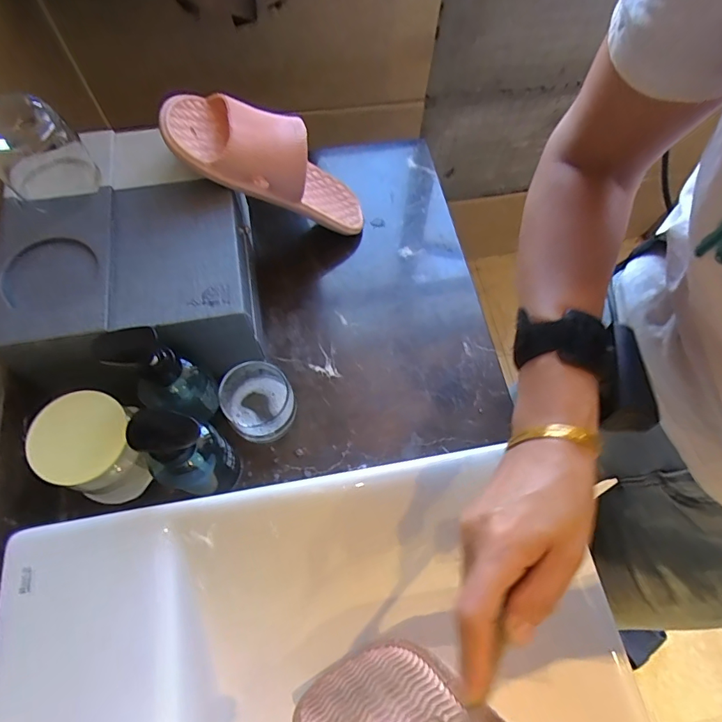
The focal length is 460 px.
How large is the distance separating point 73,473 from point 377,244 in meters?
0.444

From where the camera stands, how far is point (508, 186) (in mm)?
1146

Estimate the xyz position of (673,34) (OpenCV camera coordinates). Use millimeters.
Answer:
(141, -147, 207)

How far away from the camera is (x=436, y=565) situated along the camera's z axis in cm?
37.6

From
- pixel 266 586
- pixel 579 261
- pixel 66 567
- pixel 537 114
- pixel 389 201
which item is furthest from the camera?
pixel 537 114

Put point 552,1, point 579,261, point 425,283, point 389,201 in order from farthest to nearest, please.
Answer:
point 552,1
point 389,201
point 425,283
point 579,261

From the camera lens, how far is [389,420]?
0.520 meters

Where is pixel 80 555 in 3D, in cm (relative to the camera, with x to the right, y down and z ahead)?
(-20.2, 14.1, 33.3)

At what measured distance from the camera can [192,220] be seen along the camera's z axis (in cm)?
47.7

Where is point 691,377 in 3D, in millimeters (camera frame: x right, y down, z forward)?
(232, 11, 323)

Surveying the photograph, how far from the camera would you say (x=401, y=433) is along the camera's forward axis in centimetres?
51.4

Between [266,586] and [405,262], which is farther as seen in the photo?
[405,262]

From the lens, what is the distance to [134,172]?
1.640 ft

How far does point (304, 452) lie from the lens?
1.658 ft

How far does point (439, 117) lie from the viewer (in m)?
0.950

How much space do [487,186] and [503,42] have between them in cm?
36.0

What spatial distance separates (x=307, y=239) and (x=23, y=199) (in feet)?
1.054

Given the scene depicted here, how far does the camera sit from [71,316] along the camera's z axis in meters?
0.412

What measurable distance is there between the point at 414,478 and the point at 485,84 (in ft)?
2.777

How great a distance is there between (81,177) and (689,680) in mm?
1428

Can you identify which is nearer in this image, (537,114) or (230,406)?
(230,406)

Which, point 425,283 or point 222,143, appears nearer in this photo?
point 222,143

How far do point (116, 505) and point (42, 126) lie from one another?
0.363 metres
